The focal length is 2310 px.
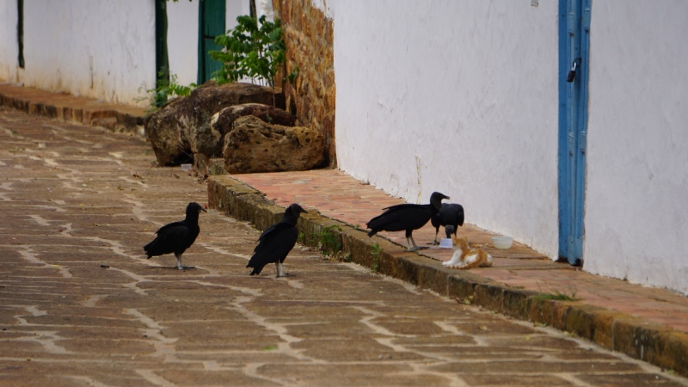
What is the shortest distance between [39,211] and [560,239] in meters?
7.68

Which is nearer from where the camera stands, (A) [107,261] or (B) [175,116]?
(A) [107,261]

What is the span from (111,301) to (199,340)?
2209 mm

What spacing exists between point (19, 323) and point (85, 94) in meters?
30.3

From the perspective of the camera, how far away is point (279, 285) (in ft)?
44.0

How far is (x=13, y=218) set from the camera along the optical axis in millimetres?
19187

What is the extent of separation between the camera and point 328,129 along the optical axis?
75.9 ft

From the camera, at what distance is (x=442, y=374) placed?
345 inches

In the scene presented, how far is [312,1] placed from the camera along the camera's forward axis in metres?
23.8

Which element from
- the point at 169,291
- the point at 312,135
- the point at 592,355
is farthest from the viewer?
the point at 312,135

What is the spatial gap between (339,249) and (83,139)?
55.7ft

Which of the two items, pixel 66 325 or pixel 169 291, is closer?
pixel 66 325

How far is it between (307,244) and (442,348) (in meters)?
7.38

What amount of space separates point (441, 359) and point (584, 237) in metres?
3.79

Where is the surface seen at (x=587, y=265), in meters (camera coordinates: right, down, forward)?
(1.35, 0.40, 12.77)

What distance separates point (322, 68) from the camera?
23453 mm

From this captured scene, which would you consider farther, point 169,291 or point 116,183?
point 116,183

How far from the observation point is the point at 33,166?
26.5 m

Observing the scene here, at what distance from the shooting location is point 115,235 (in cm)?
1787

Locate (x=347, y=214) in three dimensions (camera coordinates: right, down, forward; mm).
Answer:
(23, 158, 17297)

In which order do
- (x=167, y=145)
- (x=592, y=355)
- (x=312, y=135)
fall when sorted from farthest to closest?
(x=167, y=145) → (x=312, y=135) → (x=592, y=355)

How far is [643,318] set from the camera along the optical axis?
9.84 meters

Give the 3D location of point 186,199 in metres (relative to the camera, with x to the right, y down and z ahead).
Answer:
(-1.52, 0.06, 22.20)
